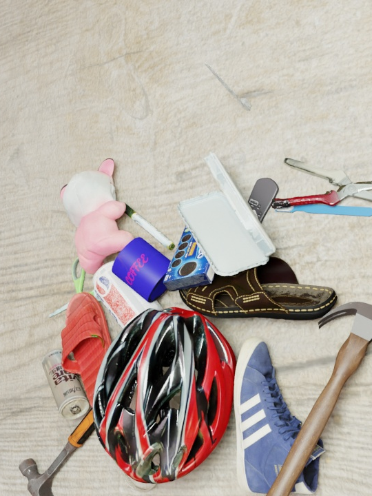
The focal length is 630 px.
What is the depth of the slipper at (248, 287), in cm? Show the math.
Edges: (179, 291), (336, 295)
Actual size across the view ≈ 24.7 cm
Size in the image = √((336 − 179)² + (295 − 291)²) = 157 px
Distance = focal length × actual size ÷ size in the image = 630 × 24.7 ÷ 157 = 99.1 cm
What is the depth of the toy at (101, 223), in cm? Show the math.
Edges: (76, 174), (102, 264)
Actual size across the view ≈ 17.7 cm
Size in the image = √((102 − 76)² + (264 − 174)²) = 94 px
Distance = focal length × actual size ÷ size in the image = 630 × 17.7 ÷ 94 = 118.6 cm
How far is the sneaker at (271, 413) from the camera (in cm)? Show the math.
Edges: (258, 338), (265, 493)
Actual size across the view ≈ 23.0 cm
Size in the image = √((265 − 258)² + (493 − 338)²) = 155 px
Distance = focal length × actual size ÷ size in the image = 630 × 23.0 ÷ 155 = 93.5 cm
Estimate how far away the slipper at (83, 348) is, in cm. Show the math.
Edges: (82, 292), (90, 404)
Actual size across the view ≈ 20.3 cm
Size in the image = √((90 − 82)² + (404 − 292)²) = 112 px
Distance = focal length × actual size ÷ size in the image = 630 × 20.3 ÷ 112 = 114.2 cm
